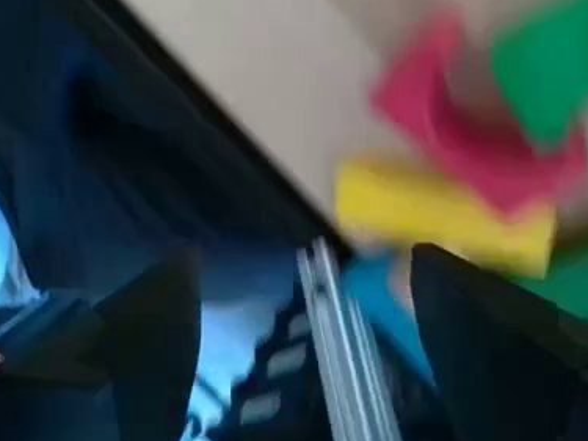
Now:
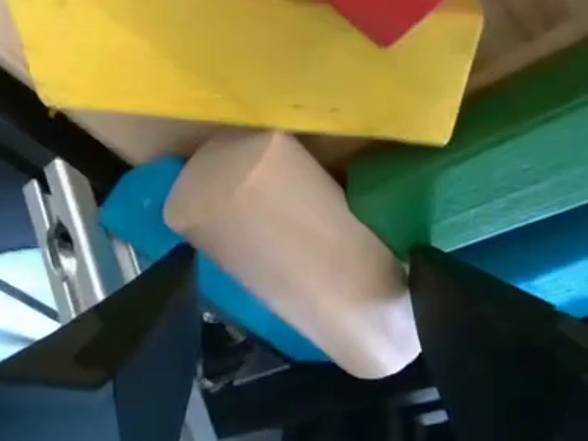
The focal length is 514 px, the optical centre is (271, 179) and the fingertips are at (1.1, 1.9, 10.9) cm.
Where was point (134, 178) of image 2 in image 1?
[365, 263]
